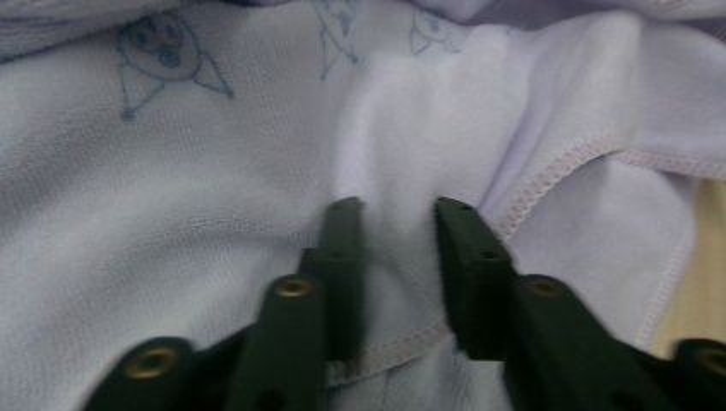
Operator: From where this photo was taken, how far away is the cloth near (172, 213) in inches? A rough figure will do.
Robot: 4
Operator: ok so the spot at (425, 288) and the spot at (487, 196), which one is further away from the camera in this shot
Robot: spot at (487, 196)
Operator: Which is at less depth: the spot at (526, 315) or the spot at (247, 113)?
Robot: spot at (526, 315)
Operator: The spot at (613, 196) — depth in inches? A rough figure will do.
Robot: 5
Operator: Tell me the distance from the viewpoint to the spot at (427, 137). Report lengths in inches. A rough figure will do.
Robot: 5
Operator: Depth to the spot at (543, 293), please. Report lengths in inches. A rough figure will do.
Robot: 3
